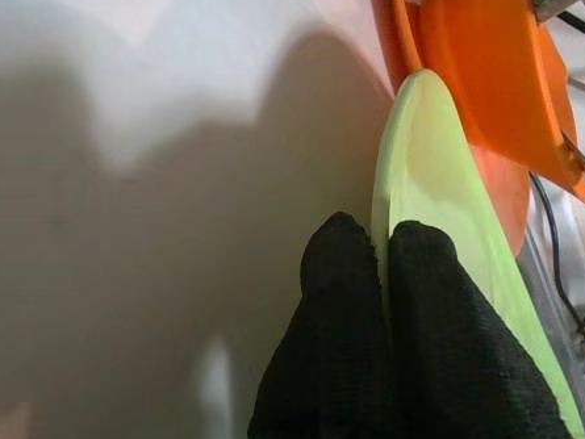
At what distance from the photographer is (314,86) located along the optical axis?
0.16 m

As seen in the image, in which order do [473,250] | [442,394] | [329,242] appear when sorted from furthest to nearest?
[473,250], [329,242], [442,394]

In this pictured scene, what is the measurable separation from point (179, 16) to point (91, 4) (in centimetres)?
2.3

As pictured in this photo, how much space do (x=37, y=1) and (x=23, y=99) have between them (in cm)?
1.7

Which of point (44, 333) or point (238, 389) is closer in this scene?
point (44, 333)

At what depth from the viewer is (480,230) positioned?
0.22 meters

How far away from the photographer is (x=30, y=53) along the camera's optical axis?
83mm

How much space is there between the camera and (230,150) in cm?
12.0

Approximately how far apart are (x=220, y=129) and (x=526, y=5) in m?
0.14

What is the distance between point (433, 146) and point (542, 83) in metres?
0.06

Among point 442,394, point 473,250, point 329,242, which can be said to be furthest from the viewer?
point 473,250

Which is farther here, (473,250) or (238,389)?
(473,250)

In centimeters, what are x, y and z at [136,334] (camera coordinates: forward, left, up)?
(8.7, 2.5, -1.9)

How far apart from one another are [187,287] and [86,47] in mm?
45

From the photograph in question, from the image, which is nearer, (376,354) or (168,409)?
(376,354)

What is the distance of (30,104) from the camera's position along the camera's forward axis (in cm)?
8.3

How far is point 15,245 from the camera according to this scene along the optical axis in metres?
0.08

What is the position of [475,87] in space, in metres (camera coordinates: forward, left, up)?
(0.235, -0.084, 0.060)

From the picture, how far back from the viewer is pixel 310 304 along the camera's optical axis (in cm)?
7.1

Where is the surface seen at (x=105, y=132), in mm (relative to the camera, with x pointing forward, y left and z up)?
(93, 32, 15)

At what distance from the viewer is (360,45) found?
0.20 meters

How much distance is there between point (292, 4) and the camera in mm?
157

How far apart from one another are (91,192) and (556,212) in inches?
19.10
